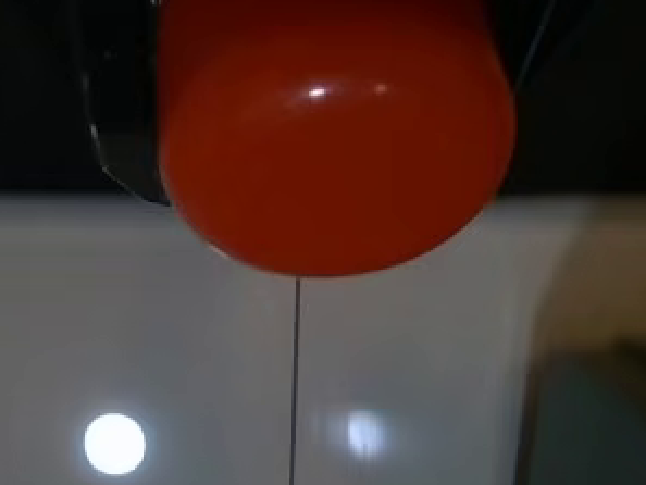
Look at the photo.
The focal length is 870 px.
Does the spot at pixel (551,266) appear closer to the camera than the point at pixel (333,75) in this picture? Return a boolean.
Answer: False
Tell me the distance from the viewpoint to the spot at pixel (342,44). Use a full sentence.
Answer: The spot at pixel (342,44) has a depth from the camera of 2.4in.
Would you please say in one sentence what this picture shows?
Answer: The picture shows a close-up of a smooth, glossy orange-red object with a rounded end, in front of a pale, shiny surface and a dark area.
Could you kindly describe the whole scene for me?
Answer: A shiny orange-red object with a rounded lower edge fills the top middle of the view, with dark areas on either side of it. Below it is a pale greyish surface divided by a thin dark line, with two bright spots of light on it. Blurry brown and dark grey-green shapes appear at the lower right.
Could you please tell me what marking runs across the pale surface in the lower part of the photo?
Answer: A thin, dark, straight line
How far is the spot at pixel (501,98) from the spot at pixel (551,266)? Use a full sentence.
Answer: Taking depth into account, the spot at pixel (501,98) and the spot at pixel (551,266) are 27.0in apart.
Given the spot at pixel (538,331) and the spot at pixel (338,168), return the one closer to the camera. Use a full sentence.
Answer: Between the spot at pixel (538,331) and the spot at pixel (338,168), the one closer to the camera is the spot at pixel (338,168).
